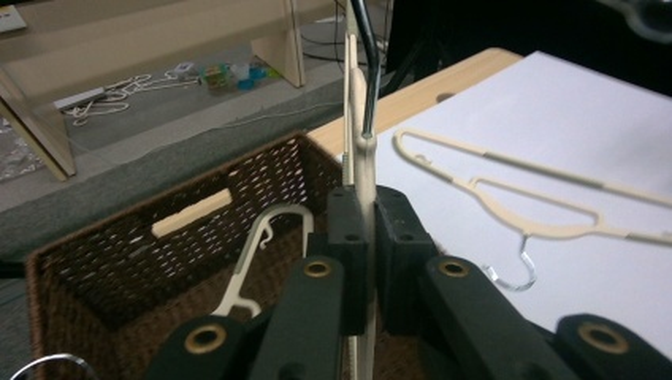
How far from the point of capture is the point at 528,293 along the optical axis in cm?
35.2

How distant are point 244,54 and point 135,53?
34.34 inches

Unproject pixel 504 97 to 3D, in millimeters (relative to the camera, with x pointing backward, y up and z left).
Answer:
(-597, 162, -293)

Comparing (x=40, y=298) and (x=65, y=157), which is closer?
(x=40, y=298)

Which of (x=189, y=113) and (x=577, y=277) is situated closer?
(x=577, y=277)

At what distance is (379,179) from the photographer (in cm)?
47.4

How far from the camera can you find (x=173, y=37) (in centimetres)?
142.3

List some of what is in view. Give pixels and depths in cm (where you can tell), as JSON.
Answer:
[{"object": "basket", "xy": [119, 238], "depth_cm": 30.1}, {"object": "white hanger", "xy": [262, 250]}]

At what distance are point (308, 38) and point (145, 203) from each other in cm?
232.5

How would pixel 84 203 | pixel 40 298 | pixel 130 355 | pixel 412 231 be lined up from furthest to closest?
1. pixel 84 203
2. pixel 130 355
3. pixel 40 298
4. pixel 412 231

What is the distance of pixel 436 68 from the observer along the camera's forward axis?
158.7 cm

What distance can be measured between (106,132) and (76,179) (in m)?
0.342

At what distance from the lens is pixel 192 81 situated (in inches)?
79.47

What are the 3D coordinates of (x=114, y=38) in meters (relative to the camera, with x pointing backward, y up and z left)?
(-1.311, 0.583, 0.852)

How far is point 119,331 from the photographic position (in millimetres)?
336

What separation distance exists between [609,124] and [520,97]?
5.37 inches

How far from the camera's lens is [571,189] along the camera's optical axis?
1.464ft

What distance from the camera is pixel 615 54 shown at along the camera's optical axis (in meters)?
0.997
